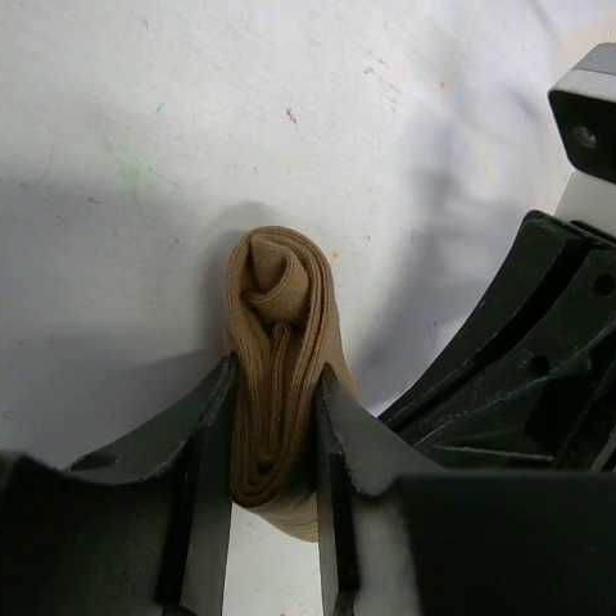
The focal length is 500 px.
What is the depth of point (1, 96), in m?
0.107
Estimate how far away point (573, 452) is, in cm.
18.1
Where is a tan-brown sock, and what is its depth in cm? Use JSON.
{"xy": [284, 326], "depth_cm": 14.5}
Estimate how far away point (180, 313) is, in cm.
15.0
